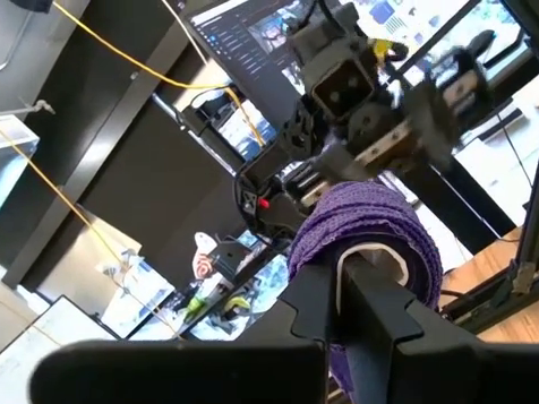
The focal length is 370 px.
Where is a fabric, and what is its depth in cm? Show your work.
Location: (365, 215)
Edge pixels: (303, 224), (438, 252)
Span in pixels = √((438 - 303)² + (252 - 224)²) = 138 px
True span ≈ 4.1 cm
Depth = focal length · true span / span in pixels = 370 · 4.1 / 138 = 11.0 cm
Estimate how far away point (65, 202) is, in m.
3.541
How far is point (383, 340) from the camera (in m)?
0.066
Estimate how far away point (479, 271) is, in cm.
64.3
